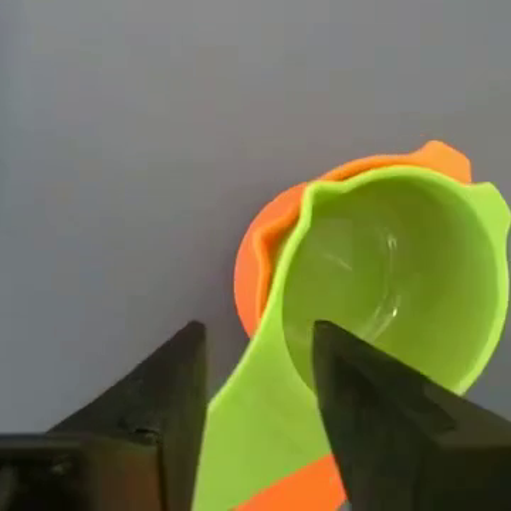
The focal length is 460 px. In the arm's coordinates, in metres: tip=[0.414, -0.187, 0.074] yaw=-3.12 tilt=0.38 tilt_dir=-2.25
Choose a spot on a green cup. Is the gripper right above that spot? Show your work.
Green cup: pixel (385, 290)
Where the gripper would land: (192, 292)
Error right in the image ≈ 0.064 m
Error up in the image ≈ 0.004 m
Image right, in the arm's axes = (cos(yaw), sin(yaw)) = (cos(-3.12), sin(-3.12)) = (-1.000, -0.022)
Image up, in the arm's axes = (-sin(yaw), cos(yaw)) = (0.022, -1.000)
Move = error right × image right + error up × image up = 0.064 × (-1.000, -0.022) + 0.004 × (0.022, -1.000) = (-0.064, -0.005) m
Goal = tip + move = (0.414, -0.187) + (-0.064, -0.005) = (0.350, -0.192) m
Length of the move = √((-0.064)² + (-0.005)²) = 0.064 m
Lined up (within 0.02 m)? 0.064 ≥ 0.02, so no
